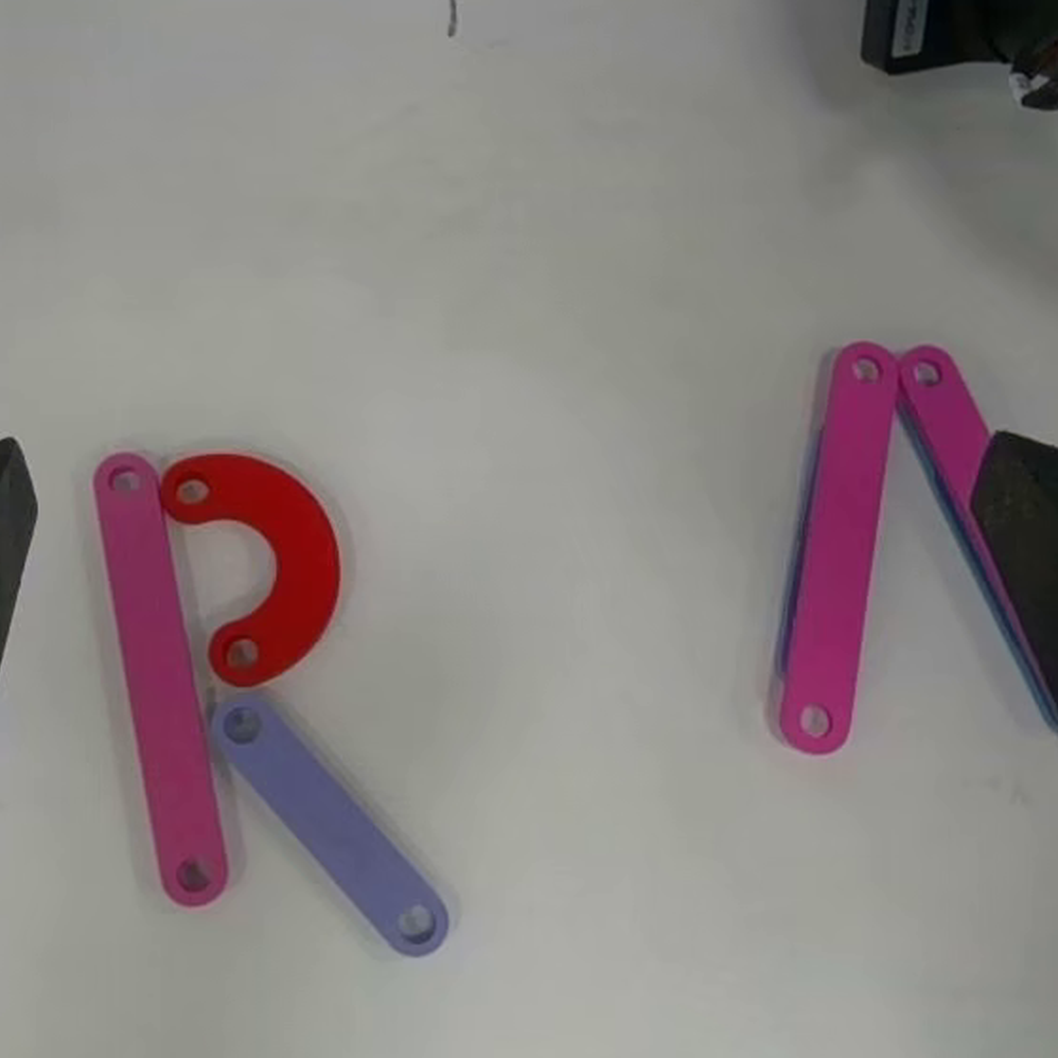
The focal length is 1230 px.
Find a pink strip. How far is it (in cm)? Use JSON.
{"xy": [169, 727], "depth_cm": 33.7}
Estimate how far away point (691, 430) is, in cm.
38.7
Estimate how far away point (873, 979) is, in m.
0.338
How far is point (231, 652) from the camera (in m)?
0.351
